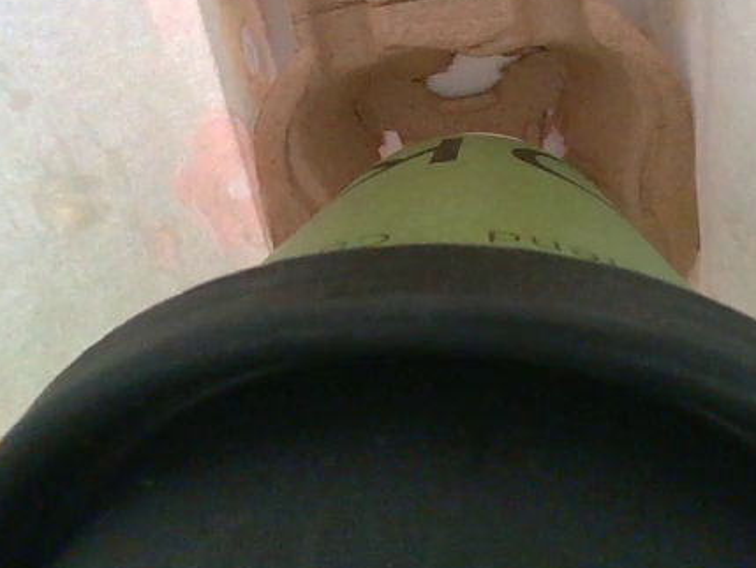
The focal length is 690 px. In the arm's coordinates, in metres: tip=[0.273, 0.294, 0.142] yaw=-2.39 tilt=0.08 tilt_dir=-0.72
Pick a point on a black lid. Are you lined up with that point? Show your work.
Black lid: pixel (404, 424)
Going straight down, the gripper lands at: (439, 150)
Offset right in the image ≈ -0.002 m
Offset up in the image ≈ 0.028 m (measured parallel to the ground, though from here the point appears below the landing spot)
Image right, in the arm's axes = (cos(yaw), sin(yaw)) = (cos(-2.39), sin(-2.39)) = (-0.731, -0.683)
Image up, in the arm's axes = (-sin(yaw), cos(yaw)) = (0.683, -0.731)
Move = offset right * image right + offset up * image up = -0.002 * (-0.731, -0.683) + 0.028 * (0.683, -0.731) = (0.021, -0.019) m
New position = tip + move = (0.273, 0.294) + (0.021, -0.019) = (0.294, 0.275) m
Length of the move = sqrt(0.021^2 + (-0.019)^2) = 0.028 m
Lined up (within 0.02 m)? 0.028 >= 0.02, so no
